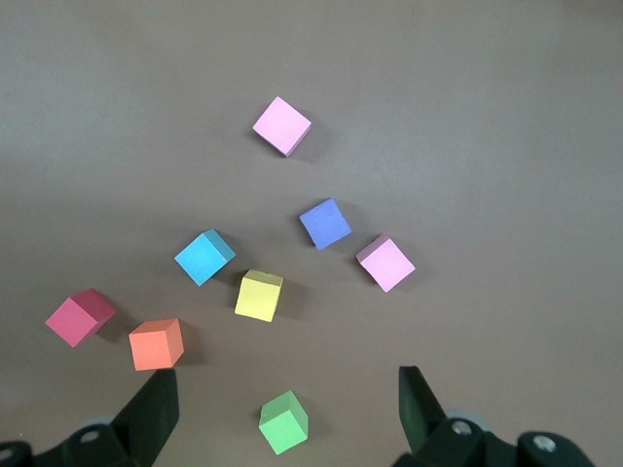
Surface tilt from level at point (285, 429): 2 deg
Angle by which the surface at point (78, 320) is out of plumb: 89 deg
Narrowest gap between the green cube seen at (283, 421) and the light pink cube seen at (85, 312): 293 millimeters
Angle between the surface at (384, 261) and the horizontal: 1 deg
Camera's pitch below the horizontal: 83 deg
